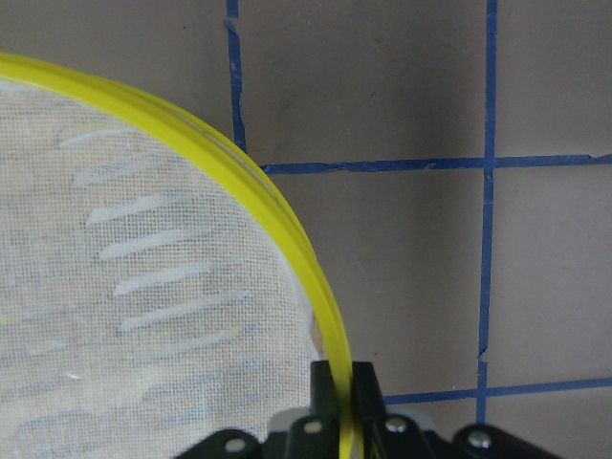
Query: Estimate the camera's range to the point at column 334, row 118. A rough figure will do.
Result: Roughly 41 centimetres.
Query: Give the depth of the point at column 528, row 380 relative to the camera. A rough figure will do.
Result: Roughly 47 centimetres.
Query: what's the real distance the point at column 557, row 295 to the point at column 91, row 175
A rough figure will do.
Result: Roughly 45 centimetres.
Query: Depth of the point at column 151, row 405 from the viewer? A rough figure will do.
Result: Roughly 17 centimetres.
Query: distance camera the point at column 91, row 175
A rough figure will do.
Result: Roughly 16 centimetres.
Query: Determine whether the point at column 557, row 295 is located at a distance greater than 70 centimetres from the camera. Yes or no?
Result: No.
